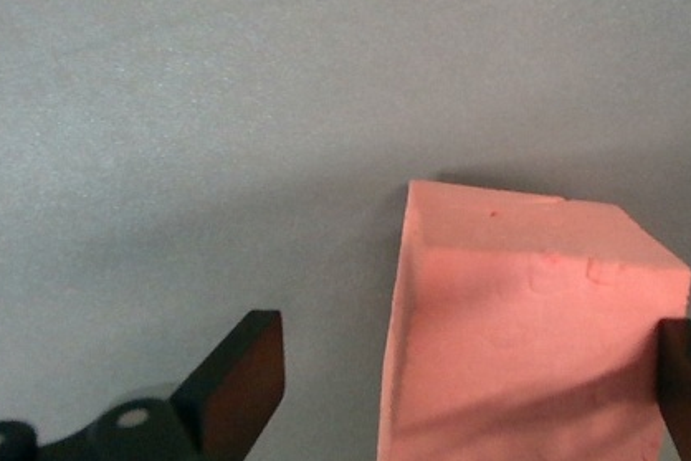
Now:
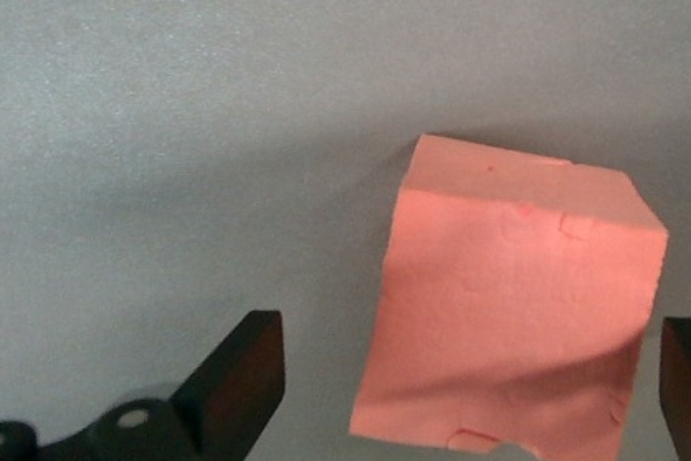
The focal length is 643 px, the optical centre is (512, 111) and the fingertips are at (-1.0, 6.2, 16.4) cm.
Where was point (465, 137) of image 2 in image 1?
[455, 178]
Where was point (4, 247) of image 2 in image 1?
out of view
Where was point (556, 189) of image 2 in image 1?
[566, 231]
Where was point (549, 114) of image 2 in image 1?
[537, 149]
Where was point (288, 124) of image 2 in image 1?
[277, 168]
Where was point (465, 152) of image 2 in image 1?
[462, 197]
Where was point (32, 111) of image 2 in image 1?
[22, 164]
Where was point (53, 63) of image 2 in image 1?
[43, 115]
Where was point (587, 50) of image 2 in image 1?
[572, 84]
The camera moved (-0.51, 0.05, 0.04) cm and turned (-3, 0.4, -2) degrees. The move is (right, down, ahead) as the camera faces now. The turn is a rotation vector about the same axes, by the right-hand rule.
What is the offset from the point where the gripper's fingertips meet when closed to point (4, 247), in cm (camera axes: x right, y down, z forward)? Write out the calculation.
In image 1: out of view, so can't triangulate
Depth ≈ 19.4 cm
Right of the camera ≈ -15.5 cm
Down from the camera ≈ 4.2 cm
Offset = (right, down, depth) - fingertips = (-15.5, 4.2, 19.4) - (-1.0, 6.2, 16.4) = (-14.5, -2.0, 3.0) cm
Would the fingertips close on that exact spot? no
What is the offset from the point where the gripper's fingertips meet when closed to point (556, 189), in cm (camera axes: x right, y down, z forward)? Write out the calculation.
In image 1: (566, 231)
Lens distortion: small
Without the rotation = (566, 231) rotated by (3, -0.4, 2) degrees = (557, 198)
Disparity in y = 198 - 189 = 9 px, too small to triangulate
Depth ≈ 15.5 cm
Right of the camera = (x - centre x) · depth / focal length = (556 - 512) · 15.5 / 643 = 1.1 cm
Down from the camera = (y - centre y) · depth / focal length = (189 - 111) · 15.5 / 643 = 1.9 cm
Offset = (right, down, depth) - fingertips = (1.1, 1.9, 15.5) - (-1.0, 6.2, 16.4) = (2.1, -4.3, -0.9) cm
Would the fingertips close on that exact spot? no
